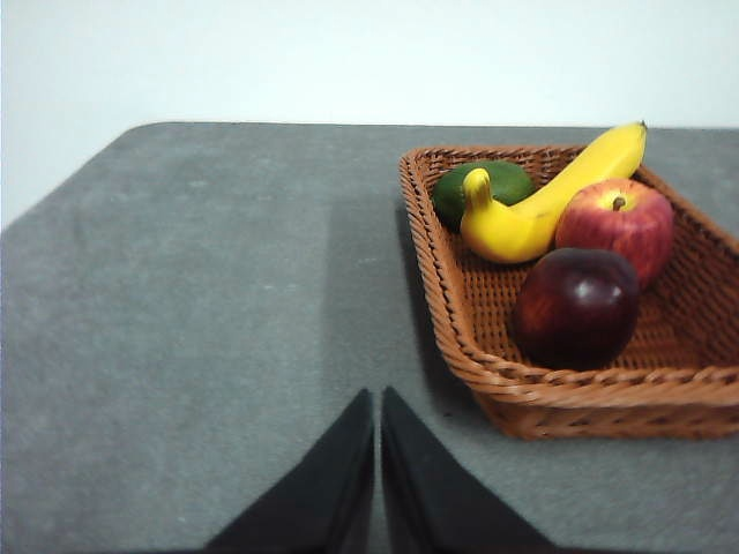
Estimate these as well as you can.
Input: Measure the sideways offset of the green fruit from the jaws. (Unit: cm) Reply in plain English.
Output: Lining my fingers up with the green fruit takes a sideways move of 9.9 centimeters right.
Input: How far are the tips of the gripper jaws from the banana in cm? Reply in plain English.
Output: The straight-line distance between the gripper tips and the banana is 30.4 centimeters.
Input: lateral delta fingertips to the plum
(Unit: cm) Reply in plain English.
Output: The left/right gap between the gripper fingers and the plum measures 9.6 centimeters right.
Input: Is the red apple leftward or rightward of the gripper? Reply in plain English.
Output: Relative to my fingers, the red apple is on my right.
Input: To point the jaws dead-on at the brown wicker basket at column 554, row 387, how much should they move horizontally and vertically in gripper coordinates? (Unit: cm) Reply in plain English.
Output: The alignment correction needed for the brown wicker basket at column 554, row 387 in the gripper's own frame is 7.0 centimeters right and 4.4 centimeters down.
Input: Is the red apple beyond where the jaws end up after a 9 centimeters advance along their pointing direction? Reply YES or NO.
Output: YES
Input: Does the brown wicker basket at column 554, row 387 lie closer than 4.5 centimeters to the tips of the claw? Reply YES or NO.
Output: NO
